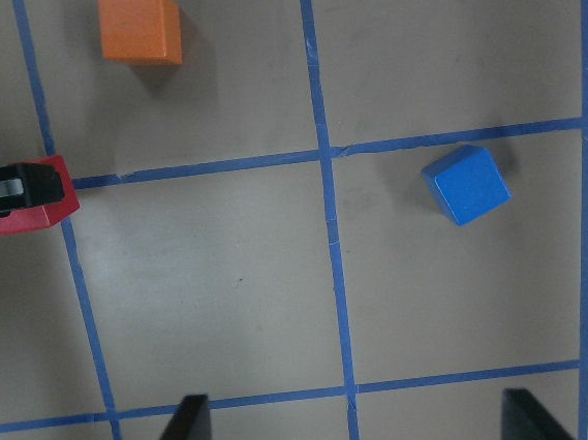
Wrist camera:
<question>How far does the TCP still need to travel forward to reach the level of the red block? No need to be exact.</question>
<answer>21 cm.</answer>
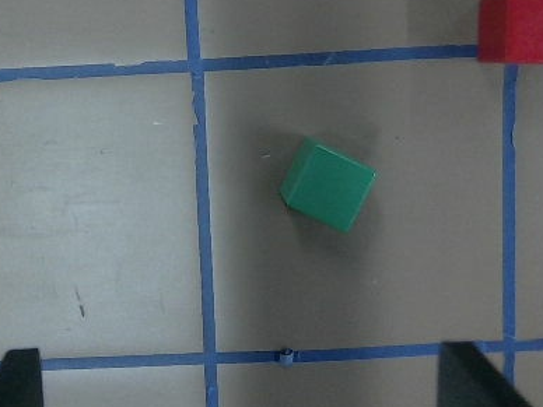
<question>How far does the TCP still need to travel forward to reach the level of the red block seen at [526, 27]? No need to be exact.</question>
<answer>30 cm.</answer>
